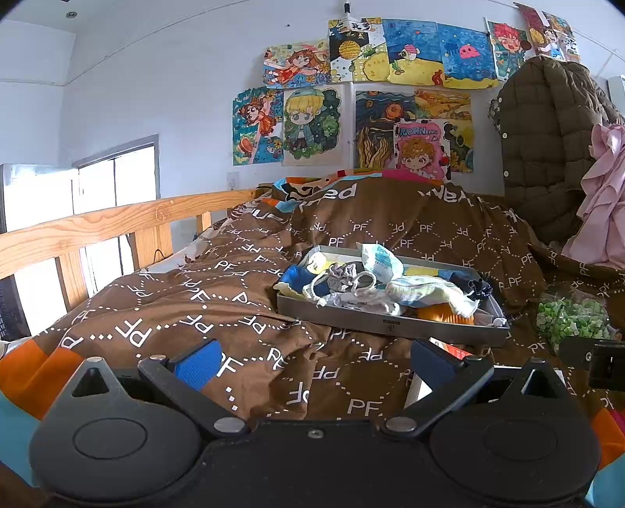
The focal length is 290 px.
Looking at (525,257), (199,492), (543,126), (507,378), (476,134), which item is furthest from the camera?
(476,134)

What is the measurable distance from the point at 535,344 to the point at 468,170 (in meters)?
0.981

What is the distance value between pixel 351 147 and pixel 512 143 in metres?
0.661

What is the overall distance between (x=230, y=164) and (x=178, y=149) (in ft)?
1.114

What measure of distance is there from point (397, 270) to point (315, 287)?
0.432 feet

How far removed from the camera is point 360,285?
458mm

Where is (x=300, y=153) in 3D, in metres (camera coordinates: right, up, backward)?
(-0.054, 0.442, -1.243)

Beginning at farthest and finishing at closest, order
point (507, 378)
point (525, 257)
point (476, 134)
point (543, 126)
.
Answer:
point (476, 134) > point (543, 126) > point (525, 257) > point (507, 378)

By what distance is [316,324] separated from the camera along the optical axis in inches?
16.28

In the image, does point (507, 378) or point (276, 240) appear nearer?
point (507, 378)

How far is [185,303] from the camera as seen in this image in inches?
11.62

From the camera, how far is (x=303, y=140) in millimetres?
1226

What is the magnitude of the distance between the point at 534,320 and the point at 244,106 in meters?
1.372

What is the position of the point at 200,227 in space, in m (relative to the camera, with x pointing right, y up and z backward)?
(-0.309, 0.076, -0.768)

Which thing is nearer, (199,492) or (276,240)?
(199,492)

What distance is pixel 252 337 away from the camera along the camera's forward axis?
0.334 metres

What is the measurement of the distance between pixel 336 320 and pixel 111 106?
1.976 metres

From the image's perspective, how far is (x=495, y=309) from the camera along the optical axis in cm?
37.8

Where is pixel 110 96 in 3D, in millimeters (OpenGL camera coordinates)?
(-1321, 1056, -1376)

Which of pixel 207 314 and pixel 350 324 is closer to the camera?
pixel 207 314

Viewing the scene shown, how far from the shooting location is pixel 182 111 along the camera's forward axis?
1.310 metres

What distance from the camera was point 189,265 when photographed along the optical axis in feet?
1.709

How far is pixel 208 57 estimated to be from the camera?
1214 millimetres
